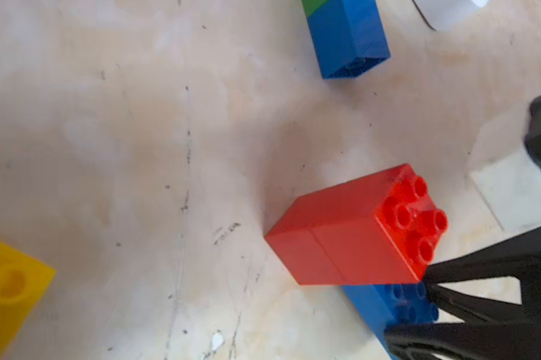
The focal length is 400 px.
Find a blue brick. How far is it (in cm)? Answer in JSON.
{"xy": [344, 23], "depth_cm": 22.8}
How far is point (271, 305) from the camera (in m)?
0.194
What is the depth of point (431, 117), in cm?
31.5
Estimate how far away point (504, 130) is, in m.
0.132
